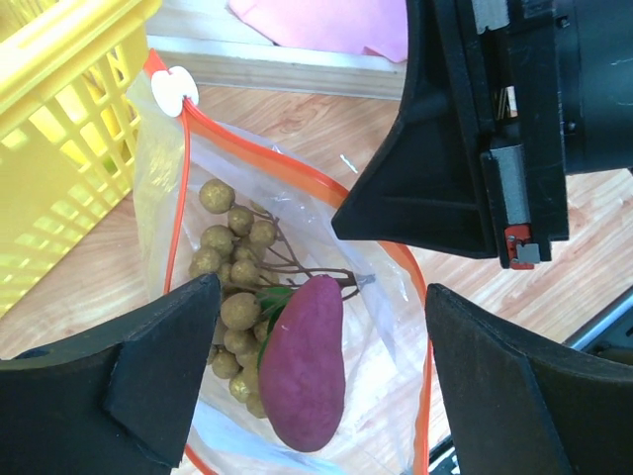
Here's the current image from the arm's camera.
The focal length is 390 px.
> Estimate the camera's range to pixel (448, 109). I need it in millimeters. Leave out the unit.
124
> how far apart pixel (262, 220) and pixel (448, 109)
I need it in millimeters. Leave out the unit.
196
> Are the camera and pixel (135, 22) separated by more than 290 mm? Reply YES or NO.
NO
> Please report the distance between the lens and pixel (525, 116). I need it in millimeters. Leave out the unit.
100
> If you stretched a string from pixel (497, 111) straight to pixel (600, 175), how long would it be (millimeters)? Leave out the unit.
478
> If I'm looking through this camera, how far away is pixel (600, 175) (millimeters)? Leave out the unit.
483
> Depth of pixel (454, 403) from the viewer (millimeters)? Leave out the unit.
115
